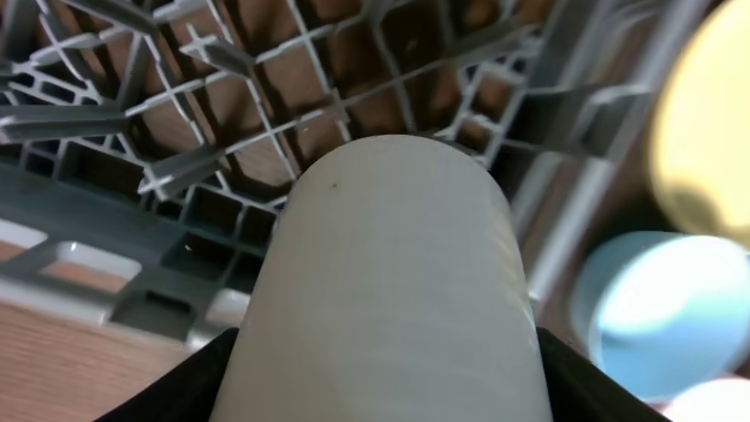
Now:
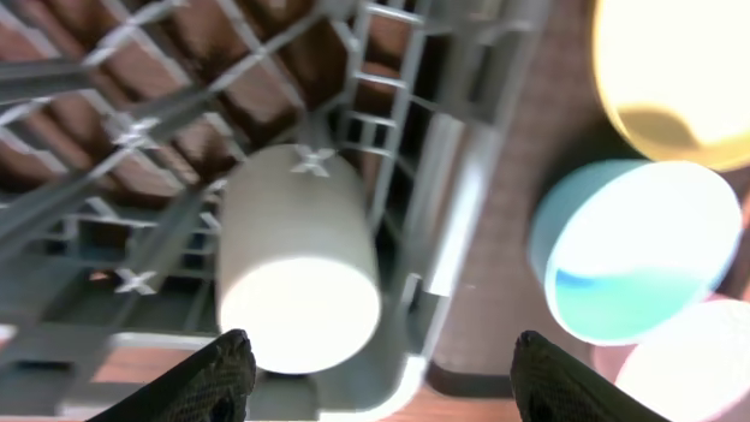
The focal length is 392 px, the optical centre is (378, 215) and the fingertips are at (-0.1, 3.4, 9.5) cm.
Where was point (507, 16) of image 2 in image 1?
[631, 82]
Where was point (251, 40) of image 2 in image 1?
[393, 67]
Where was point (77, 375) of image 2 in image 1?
[196, 315]
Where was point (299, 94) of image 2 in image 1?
[415, 120]
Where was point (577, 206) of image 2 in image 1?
[619, 268]
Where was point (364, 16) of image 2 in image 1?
[479, 72]
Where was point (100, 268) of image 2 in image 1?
[197, 237]
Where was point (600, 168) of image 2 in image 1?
[642, 236]
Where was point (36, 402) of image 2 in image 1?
[169, 327]
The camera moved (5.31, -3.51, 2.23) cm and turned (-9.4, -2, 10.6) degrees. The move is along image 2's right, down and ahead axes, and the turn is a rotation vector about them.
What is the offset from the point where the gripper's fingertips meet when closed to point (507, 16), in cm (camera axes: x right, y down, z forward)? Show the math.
Match in image 1: (631, 82)
Lens distortion: small
With the camera's turn undone = (631, 82) rotated by (9.4, 2, -10.6) degrees = (635, -51)
Disparity in x = 635 - 507 = 128 px
Pixels from centre = 635 - 378 = 257 px
Depth = (focal length × move right - pixels from centre × move ahead) / disparity = (392 × 5.31 - 257 × 2.23) / 128 = (2081.52 - 573.11) / 128 = 1508.41 / 128 = 11.8 cm
Right of the camera = (x - centre x) × depth / focal length = (507 - 378) × 11.8 / 392 = 3.9 cm
Down from the camera = (y - centre y) × depth / focal length = (16 - 215) × 11.8 / 392 = -6.0 cm
Offset = (right, down, depth) - fingertips = (3.9, -6.0, 11.8) - (-0.1, 3.4, 9.5) = (4.0, -9.4, 2.3) cm
Between the fingers? no
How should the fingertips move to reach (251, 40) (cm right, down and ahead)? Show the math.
Match in image 1: (393, 67)
Lens distortion: small
With the camera's turn undone = (393, 67) rotated by (9.4, 2, -10.6) degrees = (372, -13)
Disparity in x = 372 - 251 = 121 px
Pixels from centre = 372 - 378 = -6 px
Depth = (focal length × move right - pixels from centre × move ahead) / disparity = (392 × 5.31 - (-6) × 2.23) / 121 = (2081.52 - (-13.38)) / 121 = 2094.9 / 121 = 17.3 cm
Right of the camera = (x - centre x) × depth / focal length = (251 - 378) × 17.3 / 392 = -5.6 cm
Down from the camera = (y - centre y) × depth / focal length = (40 - 215) × 17.3 / 392 = -7.7 cm
Offset = (right, down, depth) - fingertips = (-5.6, -7.7, 17.3) - (-0.1, 3.4, 9.5) = (-5.5, -11.1, 7.8) cm
Between the fingers? no
